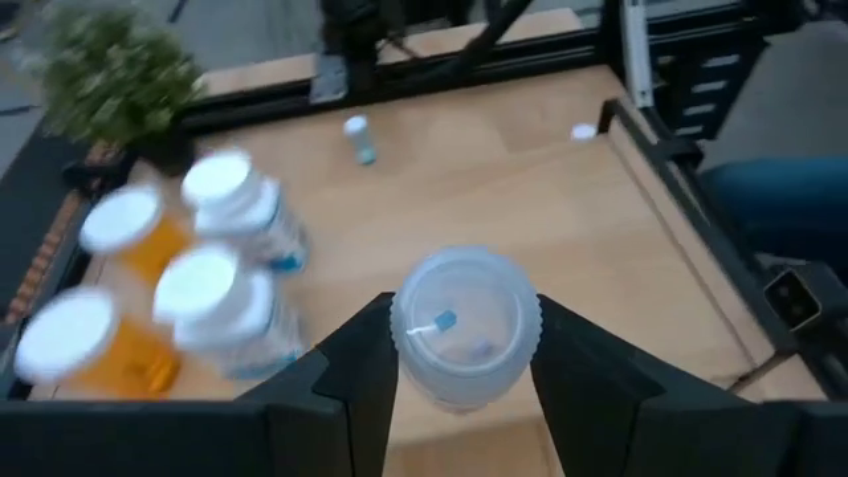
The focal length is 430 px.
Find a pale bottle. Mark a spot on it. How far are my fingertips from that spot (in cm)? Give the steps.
Where the fingertips would meet: at (467, 318), depth ≈ 11.0 cm
Pale bottle: at (463, 330), depth ≈ 9.0 cm
Forward = object depth - fingertip depth = 9.0 - 11.0 = -2.0 cm
Right of the fingertips ≈ -0.3 cm
Down from the fingertips ≈ -0.1 cm
Distance = √(forward² + right² + down²) = √((-2.0)² + (-0.3)² + (-0.1)²) = 2.0 cm
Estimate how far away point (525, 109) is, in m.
0.60
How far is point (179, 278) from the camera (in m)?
0.20
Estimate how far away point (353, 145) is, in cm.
59.9
